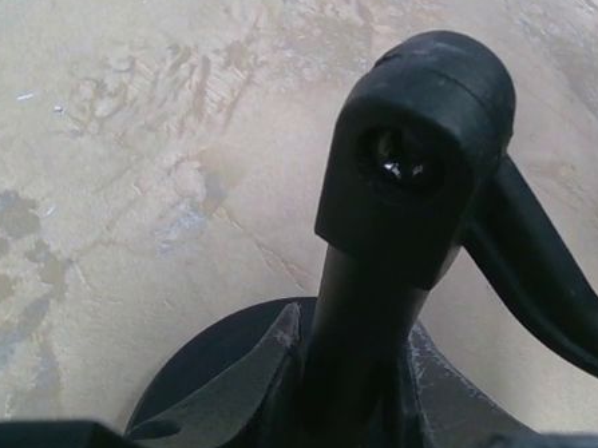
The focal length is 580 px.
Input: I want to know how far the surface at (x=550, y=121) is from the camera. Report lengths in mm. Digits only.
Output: 325
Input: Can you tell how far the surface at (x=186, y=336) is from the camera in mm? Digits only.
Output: 205
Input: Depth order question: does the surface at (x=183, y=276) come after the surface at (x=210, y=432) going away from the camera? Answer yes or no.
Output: Yes.
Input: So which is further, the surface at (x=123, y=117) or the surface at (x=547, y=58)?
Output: surface at (x=547, y=58)
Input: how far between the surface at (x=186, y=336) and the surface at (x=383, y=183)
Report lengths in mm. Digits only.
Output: 147
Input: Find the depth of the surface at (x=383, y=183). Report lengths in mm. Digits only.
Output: 73
